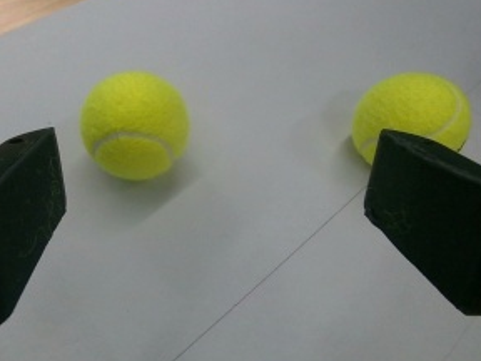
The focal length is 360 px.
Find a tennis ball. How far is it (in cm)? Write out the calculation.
Pixel: (134, 126)
Edges: (134, 72), (134, 179)
Size in pixels = 179 - 72 = 107 px
Physical size: about 6.2 cm
Distance = focal length * physical size / size in pixels = 360 * 6.2 / 107 = 20.9 cm
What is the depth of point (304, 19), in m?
0.345
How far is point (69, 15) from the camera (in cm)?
33.8
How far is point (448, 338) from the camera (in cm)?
19.9
